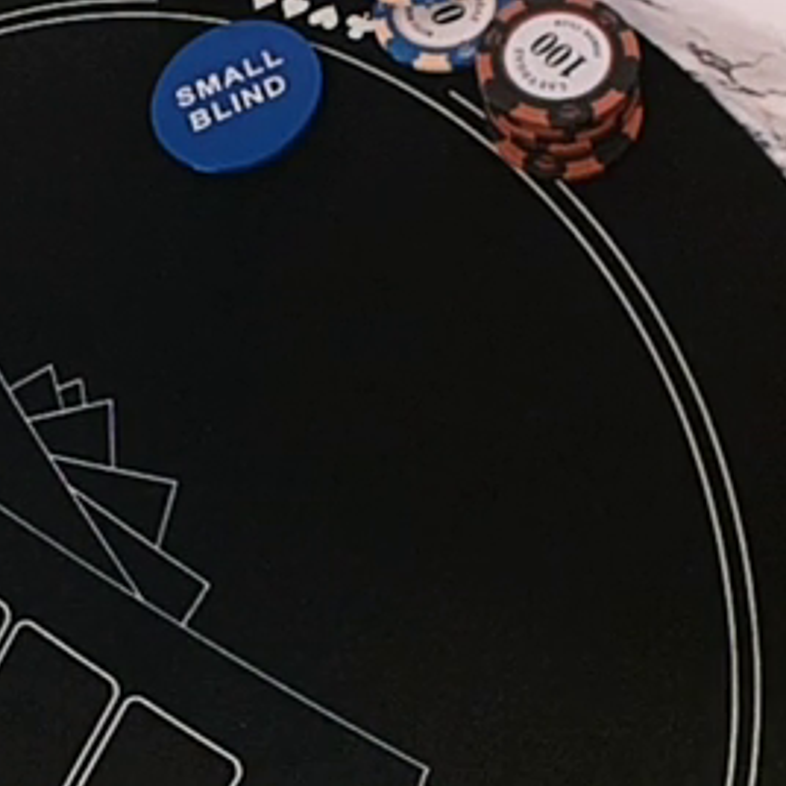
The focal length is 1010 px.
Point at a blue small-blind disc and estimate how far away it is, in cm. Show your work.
Position in the image: (233, 98)
Opposite edges: (176, 157), (301, 33)
Size in the image = √((301 - 176)² + (157 - 33)²) = 176 px
Physical size ≈ 4.9 cm
Depth = focal length × physical size / size in the image = 1010 × 4.9 / 176 = 28.1 cm
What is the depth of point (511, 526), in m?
0.218
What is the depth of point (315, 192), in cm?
25.6
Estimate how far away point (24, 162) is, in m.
0.282
